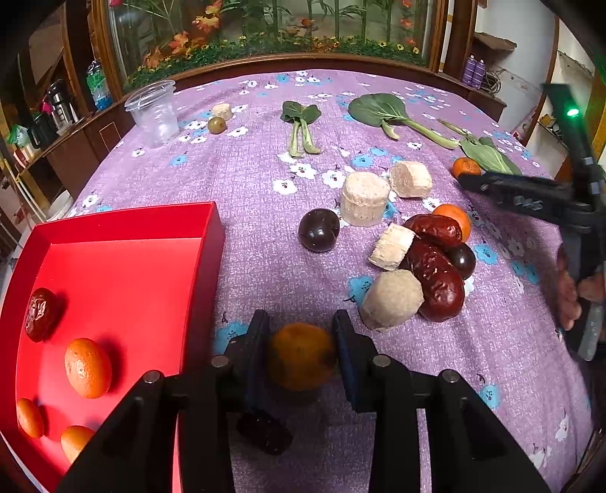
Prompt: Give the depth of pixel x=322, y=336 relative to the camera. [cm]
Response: 10.5 centimetres

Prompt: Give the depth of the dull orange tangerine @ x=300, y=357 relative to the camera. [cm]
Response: 9.7 centimetres

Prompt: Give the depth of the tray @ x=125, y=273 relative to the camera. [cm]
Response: 13.7 centimetres

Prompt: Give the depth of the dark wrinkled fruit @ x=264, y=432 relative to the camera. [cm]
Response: 8.2 centimetres

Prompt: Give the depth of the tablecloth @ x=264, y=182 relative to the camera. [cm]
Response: 19.6 centimetres

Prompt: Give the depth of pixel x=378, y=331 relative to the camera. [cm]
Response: 12.3 centimetres

